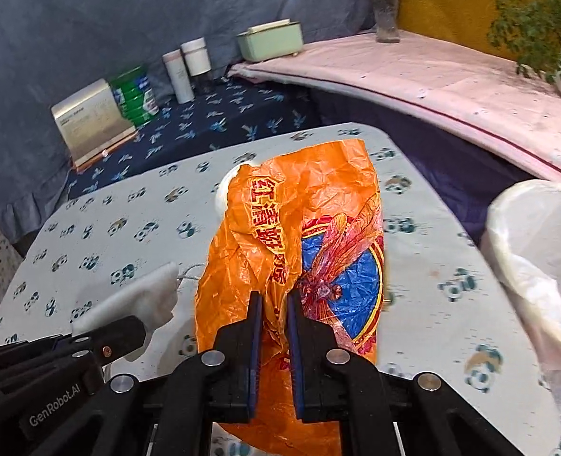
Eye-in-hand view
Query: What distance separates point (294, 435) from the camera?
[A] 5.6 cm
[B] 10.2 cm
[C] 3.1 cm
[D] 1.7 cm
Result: B
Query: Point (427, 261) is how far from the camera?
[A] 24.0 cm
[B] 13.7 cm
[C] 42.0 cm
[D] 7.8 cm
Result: A
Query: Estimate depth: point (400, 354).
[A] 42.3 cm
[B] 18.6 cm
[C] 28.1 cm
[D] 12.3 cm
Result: B
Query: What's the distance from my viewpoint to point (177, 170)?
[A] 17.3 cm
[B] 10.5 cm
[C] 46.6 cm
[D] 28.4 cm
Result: C
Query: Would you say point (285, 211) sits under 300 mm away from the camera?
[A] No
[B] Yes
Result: B
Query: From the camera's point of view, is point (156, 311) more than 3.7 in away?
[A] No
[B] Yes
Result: B
